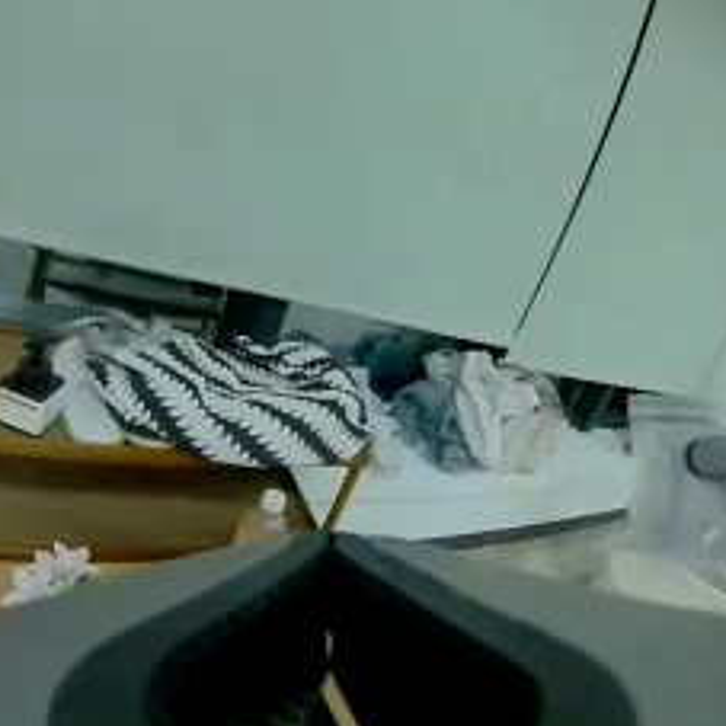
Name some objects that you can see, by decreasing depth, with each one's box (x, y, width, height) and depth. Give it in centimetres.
- crumpled clothing: [345, 329, 106, 74], 173.9 cm
- crumpled clothing: [397, 349, 169, 124], 144.1 cm
- black and white striped cloth: [83, 336, 288, 131], 69.1 cm
- plastic bottle: [233, 489, 55, 55], 63.3 cm
- white flower: [0, 541, 99, 67], 48.3 cm

